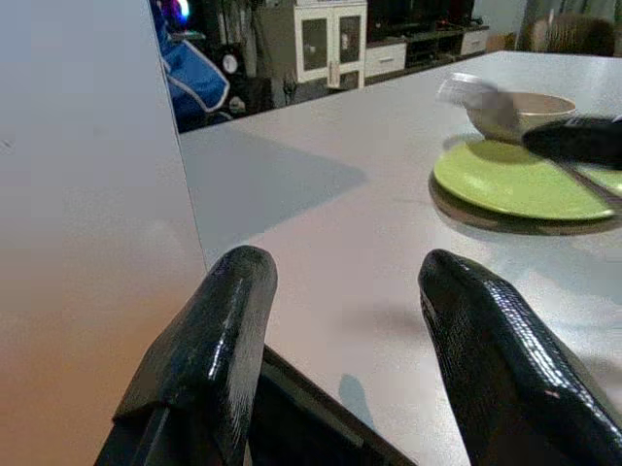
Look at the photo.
The spot at x=177, y=208 has a depth from the camera of 15.7 centimeters.
Between the spot at x=208, y=304 and the spot at x=529, y=260, the one that lies farther from the camera is the spot at x=529, y=260.
The camera depth at the spot at x=568, y=262 is 34.6 centimeters.
Between the spot at x=604, y=123 and the spot at x=128, y=395, the one lying at greater depth is the spot at x=604, y=123.
The segment joining the spot at x=604, y=123 and the spot at x=568, y=262 has a length of 14.3 centimeters.
The spot at x=569, y=145 sits 25.9 centimeters from the camera.
